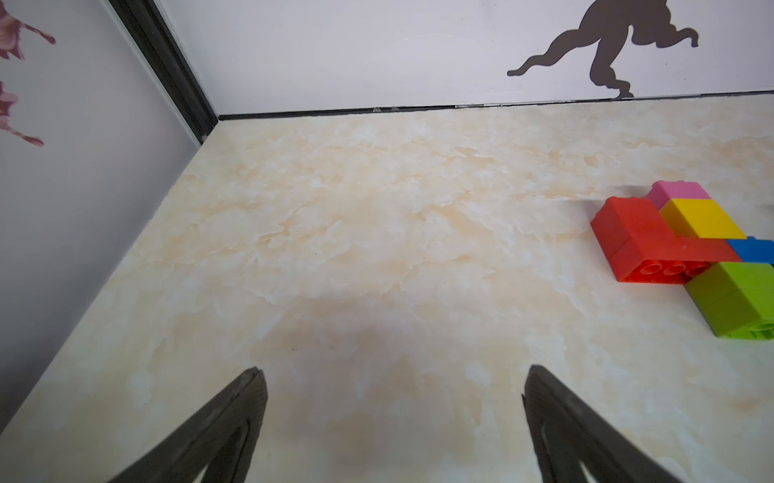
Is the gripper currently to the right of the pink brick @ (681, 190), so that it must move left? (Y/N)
N
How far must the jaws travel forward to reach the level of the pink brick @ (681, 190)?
About 15.5 cm
